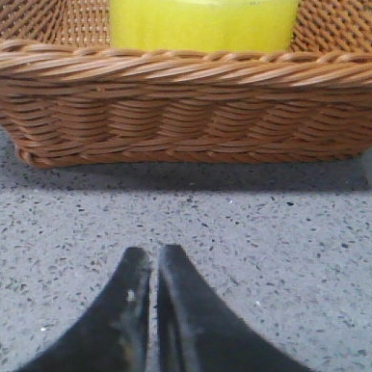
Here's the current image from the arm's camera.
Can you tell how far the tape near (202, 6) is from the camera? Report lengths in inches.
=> roughly 9.2 inches
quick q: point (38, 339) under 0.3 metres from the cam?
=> yes
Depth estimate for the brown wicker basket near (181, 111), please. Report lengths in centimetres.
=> roughly 19.4 centimetres
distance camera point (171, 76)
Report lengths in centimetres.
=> roughly 17.1 centimetres
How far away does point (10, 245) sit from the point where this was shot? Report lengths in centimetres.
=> roughly 18.4 centimetres
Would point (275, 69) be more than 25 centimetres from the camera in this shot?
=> no
